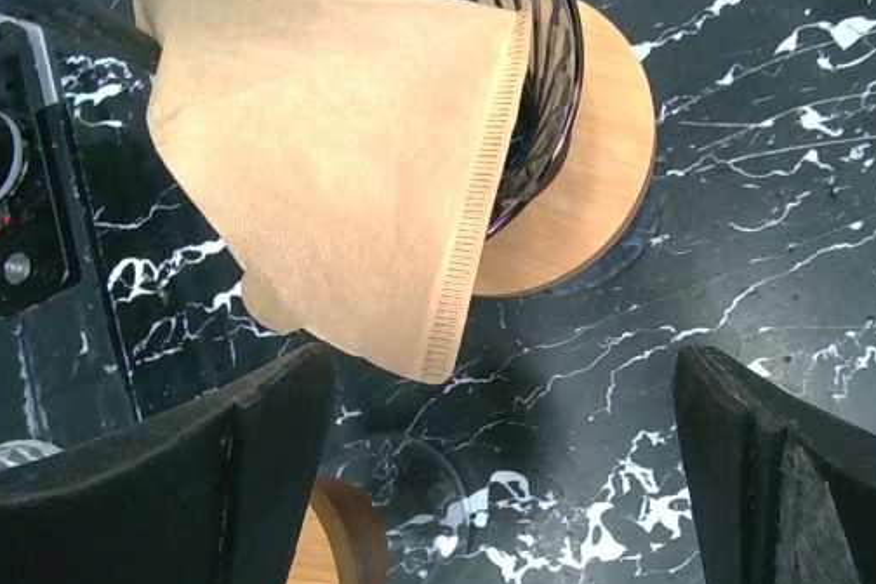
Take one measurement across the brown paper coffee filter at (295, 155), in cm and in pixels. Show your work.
Physical size ≈ 8.8 cm
Endpoints: (149, 122), (493, 201)
Size in pixels = √((493 - 149)² + (201 - 122)²) = 353 px
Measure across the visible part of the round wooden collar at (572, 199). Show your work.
Physical size ≈ 9.3 cm
Endpoints: (538, 289), (631, 49)
Size in pixels = √((631 - 538)² + (289 - 49)²) = 257 px
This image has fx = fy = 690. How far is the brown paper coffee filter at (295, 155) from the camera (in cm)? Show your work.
Distance from the camera = focal length × physical size / size in pixels = 690 × 8.8 / 353 = 17.2 cm
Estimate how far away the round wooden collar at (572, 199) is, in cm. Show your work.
Distance from the camera = focal length × physical size / size in pixels = 690 × 9.3 / 257 = 25.0 cm
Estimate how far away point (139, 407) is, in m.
0.406
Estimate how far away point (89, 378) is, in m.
0.421
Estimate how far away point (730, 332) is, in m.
0.330
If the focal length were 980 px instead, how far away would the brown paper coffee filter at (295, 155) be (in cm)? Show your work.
Distance from the camera = focal length × physical size / size in pixels = 980 × 8.8 / 353 = 24.4 cm
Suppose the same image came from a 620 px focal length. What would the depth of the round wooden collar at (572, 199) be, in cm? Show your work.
Distance from the camera = focal length × physical size / size in pixels = 620 × 9.3 / 257 = 22.4 cm
